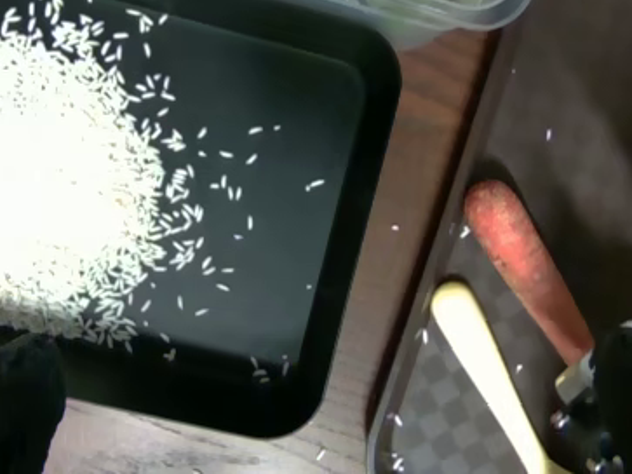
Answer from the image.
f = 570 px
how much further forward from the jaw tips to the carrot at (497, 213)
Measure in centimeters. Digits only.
16.1
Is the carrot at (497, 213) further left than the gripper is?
no
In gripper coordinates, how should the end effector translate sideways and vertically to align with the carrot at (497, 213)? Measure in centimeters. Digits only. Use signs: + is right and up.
[8.2, -6.9]
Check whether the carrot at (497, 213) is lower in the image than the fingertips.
no
